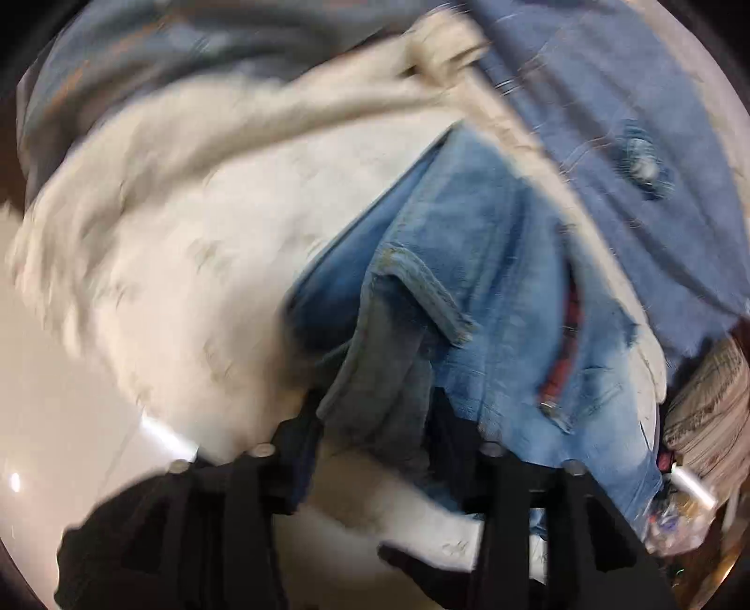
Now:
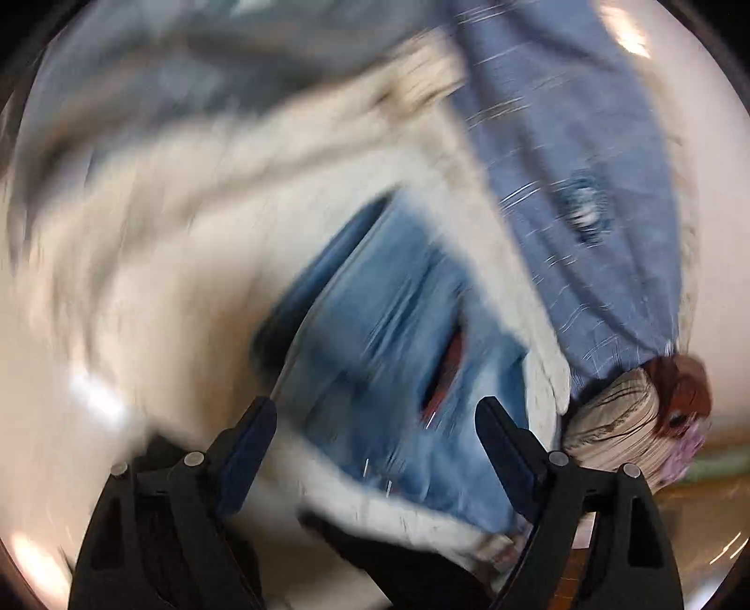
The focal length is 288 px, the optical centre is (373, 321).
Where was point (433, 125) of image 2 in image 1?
[470, 91]
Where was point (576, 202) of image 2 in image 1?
[633, 154]
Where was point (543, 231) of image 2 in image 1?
[609, 193]
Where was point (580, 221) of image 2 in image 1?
[642, 174]
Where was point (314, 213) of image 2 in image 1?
[360, 162]
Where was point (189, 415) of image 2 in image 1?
[200, 411]
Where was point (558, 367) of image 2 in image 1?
[653, 349]
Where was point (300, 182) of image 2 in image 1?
[338, 135]
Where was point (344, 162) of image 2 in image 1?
[385, 120]
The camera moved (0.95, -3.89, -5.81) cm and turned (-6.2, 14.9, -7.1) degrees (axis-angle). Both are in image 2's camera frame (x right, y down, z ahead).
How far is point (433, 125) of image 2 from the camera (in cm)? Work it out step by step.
Match in image 1: (470, 91)
Lens distortion: too large to triangulate
Estimated depth ≈ 31.3 cm
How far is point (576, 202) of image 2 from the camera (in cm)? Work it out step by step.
Match in image 1: (633, 154)
Lens distortion: too large to triangulate
Estimated depth ≈ 40.0 cm
